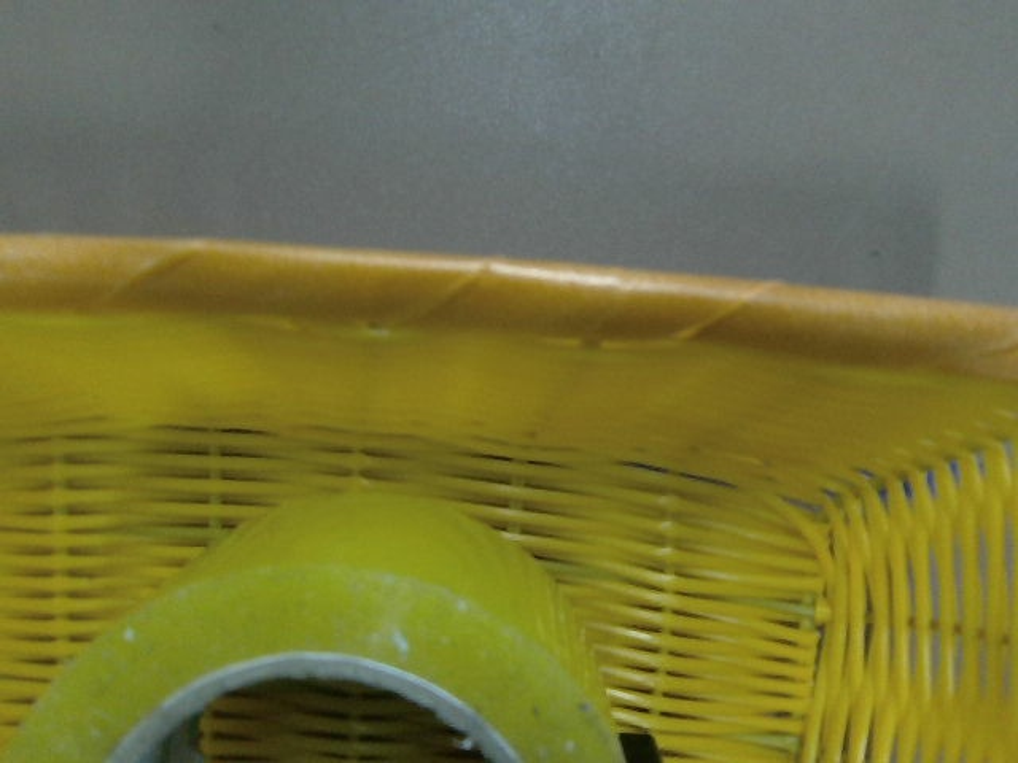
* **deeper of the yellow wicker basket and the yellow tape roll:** The yellow wicker basket.
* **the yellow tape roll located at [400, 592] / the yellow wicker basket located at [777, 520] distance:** 0.108 m.
